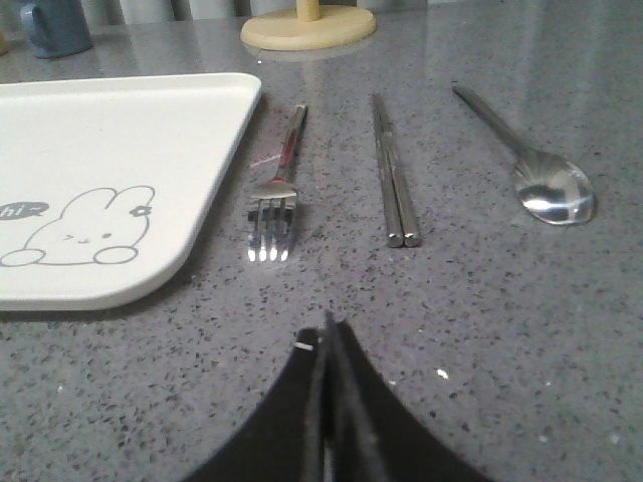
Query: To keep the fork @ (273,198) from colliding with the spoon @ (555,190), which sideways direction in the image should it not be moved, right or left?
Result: right
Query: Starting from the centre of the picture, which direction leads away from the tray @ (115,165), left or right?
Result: right
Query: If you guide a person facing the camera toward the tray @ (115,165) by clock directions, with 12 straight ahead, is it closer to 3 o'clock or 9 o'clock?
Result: 3 o'clock
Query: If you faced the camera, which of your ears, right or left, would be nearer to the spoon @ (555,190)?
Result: left
